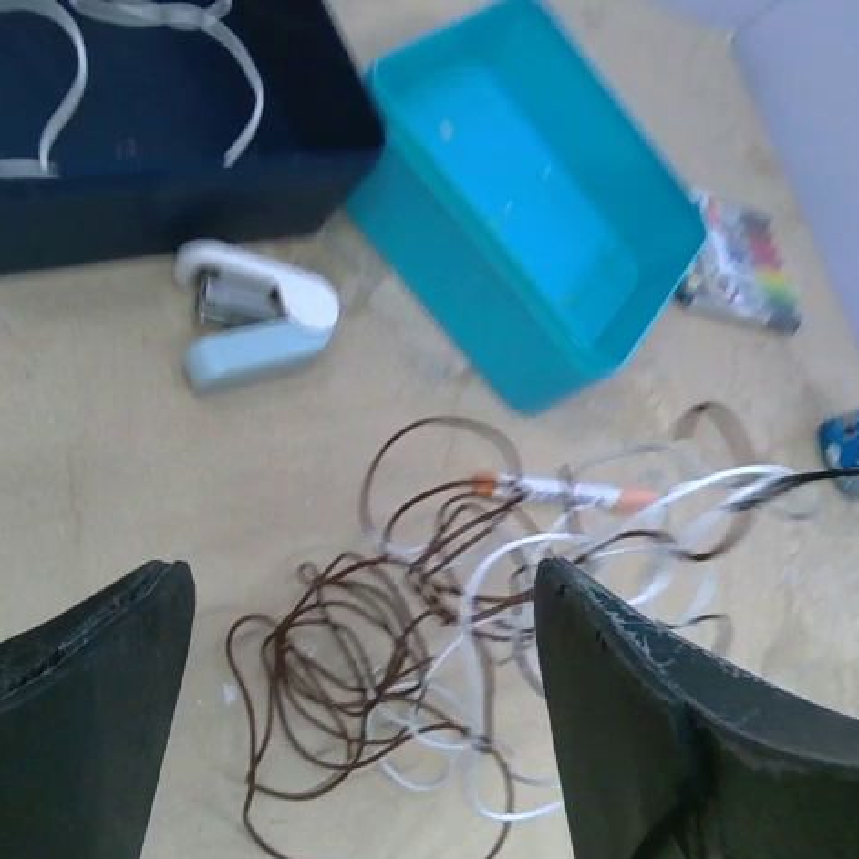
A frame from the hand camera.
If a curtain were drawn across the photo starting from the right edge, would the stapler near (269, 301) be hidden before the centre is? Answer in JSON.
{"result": "no"}
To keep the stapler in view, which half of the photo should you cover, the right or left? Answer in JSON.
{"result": "right"}
